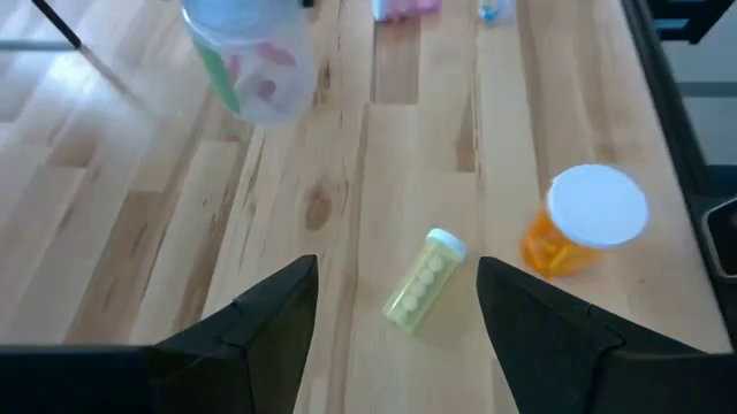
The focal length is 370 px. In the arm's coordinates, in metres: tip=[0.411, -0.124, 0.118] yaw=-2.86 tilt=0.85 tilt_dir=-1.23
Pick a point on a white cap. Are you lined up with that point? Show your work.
White cap: pixel (597, 202)
Going straight down, the gripper lands at: (405, 346)
Gap right in the picture ≈ 0.097 m
Gap up in the picture ≈ 0.055 m
Picture right, in the arm's axes = (cos(yaw), sin(yaw)) = (cos(-2.86), sin(-2.86)) = (-0.961, -0.278)
Picture up, in the arm's axes = (-sin(yaw), cos(yaw)) = (0.278, -0.961)
Move = gap right · picture right + gap up · picture up = 0.097 · (-0.961, -0.278) + 0.055 · (0.278, -0.961) = (-0.078, -0.080) m
Goal = tip + move = (0.411, -0.124) + (-0.078, -0.080) = (0.333, -0.204) m
Length of the move = √((-0.078)² + (-0.080)²) = 0.112 m
Lined up (within 0.02 m)? 0.112 ≥ 0.02, so no
